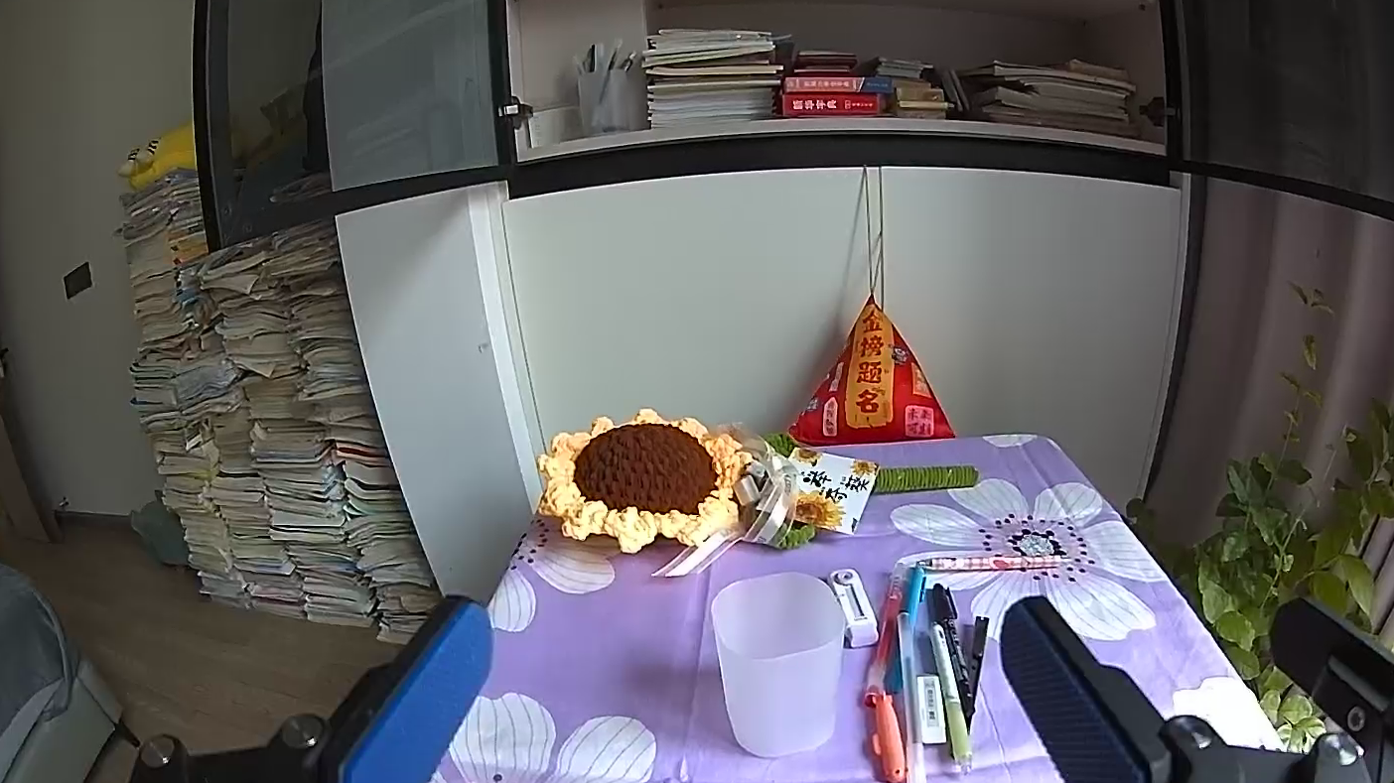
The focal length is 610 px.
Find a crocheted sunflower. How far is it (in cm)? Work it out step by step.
Pixel: (637, 480)
Edges: (545, 485), (739, 476)
Span in pixels = sqrt((739 - 545)^2 + (485 - 476)^2) = 194 px
Physical span ≈ 18.4 cm
Depth = focal length * physical span / span in pixels = 610 * 18.4 / 194 = 57.9 cm
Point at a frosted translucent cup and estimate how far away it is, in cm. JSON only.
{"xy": [780, 628], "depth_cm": 35.8}
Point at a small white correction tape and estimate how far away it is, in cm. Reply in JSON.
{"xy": [869, 637], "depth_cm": 42.0}
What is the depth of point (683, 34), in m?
0.763
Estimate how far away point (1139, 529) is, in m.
0.746
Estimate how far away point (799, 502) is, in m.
0.553
